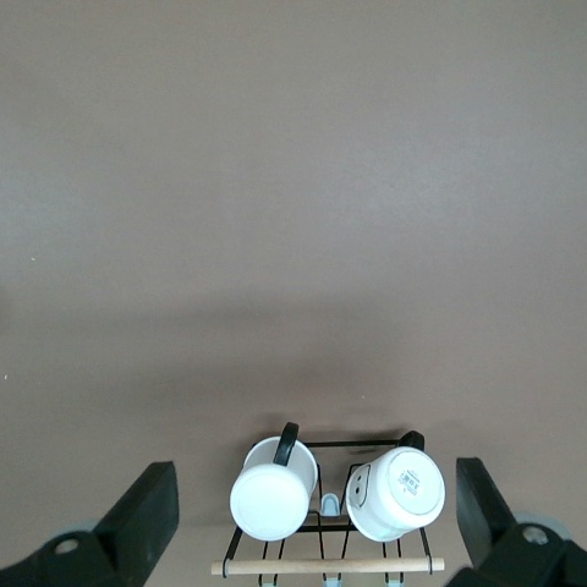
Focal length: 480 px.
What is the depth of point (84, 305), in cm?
63.8
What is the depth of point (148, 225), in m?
0.624
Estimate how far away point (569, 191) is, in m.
0.616
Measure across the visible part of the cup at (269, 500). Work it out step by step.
Real size ≈ 12.2 cm
Endpoints: (253, 535), (297, 442)
Size in pixels = √((297 - 253)² + (535 - 442)²) = 103 px
